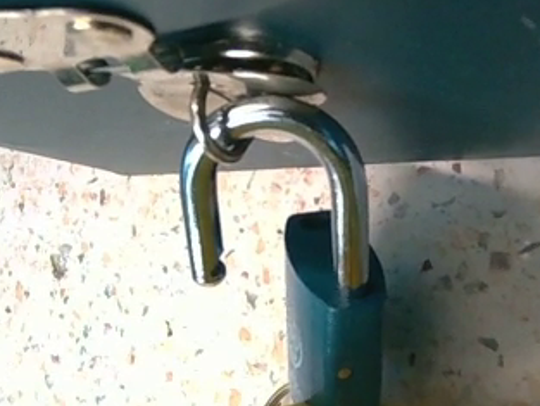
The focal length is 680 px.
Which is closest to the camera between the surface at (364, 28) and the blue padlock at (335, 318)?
The surface at (364, 28), it seems.
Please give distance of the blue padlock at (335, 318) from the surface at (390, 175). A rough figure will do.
About 4 centimetres, straight-line.
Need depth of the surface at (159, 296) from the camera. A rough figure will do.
Roughly 14 centimetres from the viewpoint.
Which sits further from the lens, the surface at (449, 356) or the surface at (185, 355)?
The surface at (185, 355) is further away.
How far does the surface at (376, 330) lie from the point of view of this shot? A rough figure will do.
Around 8 centimetres.
